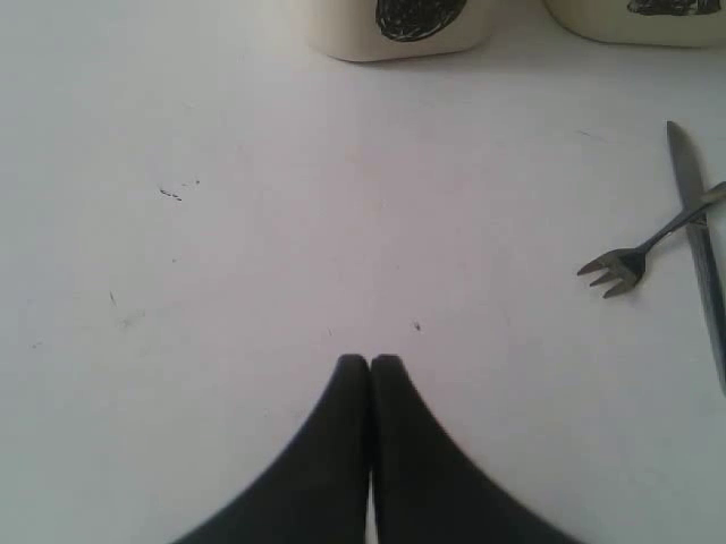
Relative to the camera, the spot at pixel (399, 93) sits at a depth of 387 mm.
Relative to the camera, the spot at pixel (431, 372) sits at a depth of 238 mm.
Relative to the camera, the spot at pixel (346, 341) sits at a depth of 244 mm.
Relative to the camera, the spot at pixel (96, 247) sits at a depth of 266 mm.
